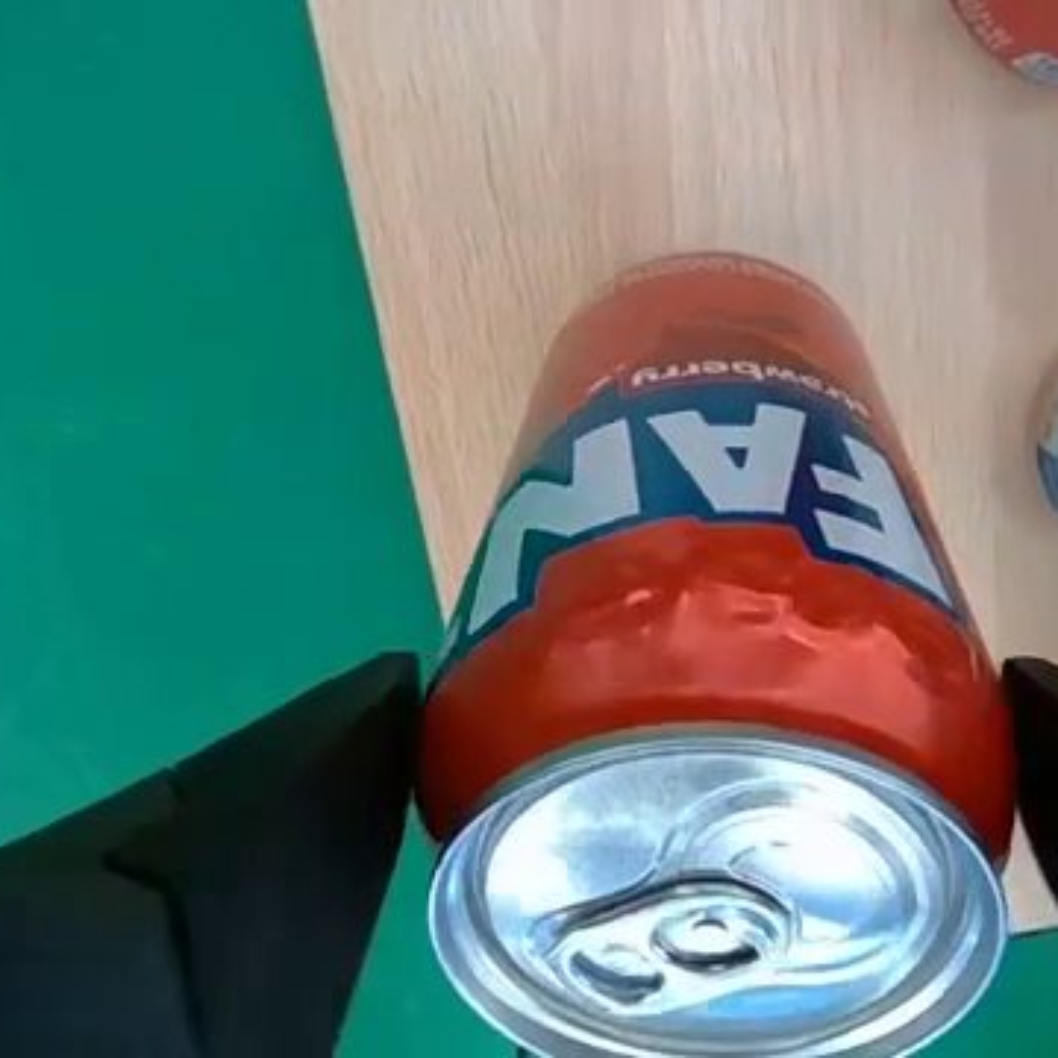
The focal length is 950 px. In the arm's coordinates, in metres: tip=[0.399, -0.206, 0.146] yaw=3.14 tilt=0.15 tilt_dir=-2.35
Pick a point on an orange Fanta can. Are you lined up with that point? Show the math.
Orange Fanta can: pixel (706, 659)
Spot straight below the gripper: (714, 696)
Gap right in the picture: about -0.007 m
Gap up in the picture: about 0.017 m
Picture right, in the arm's axes = (cos(yaw), sin(yaw)) = (cos(3.14), sin(3.14)) = (-1.000, 0.002)
Picture up, in the arm's axes = (-sin(yaw), cos(yaw)) = (-0.002, -1.000)
Move = gap right * picture right + gap up * picture up = -0.007 * (-1.000, 0.002) + 0.017 * (-0.002, -1.000) = (0.007, -0.017) m
New position = tip + move = (0.399, -0.206) + (0.007, -0.017) = (0.406, -0.223) m
Length of the move = sqrt(0.007^2 + (-0.017)^2) = 0.018 m
Lined up (within 0.02 m)? 0.018 < 0.02, so yes
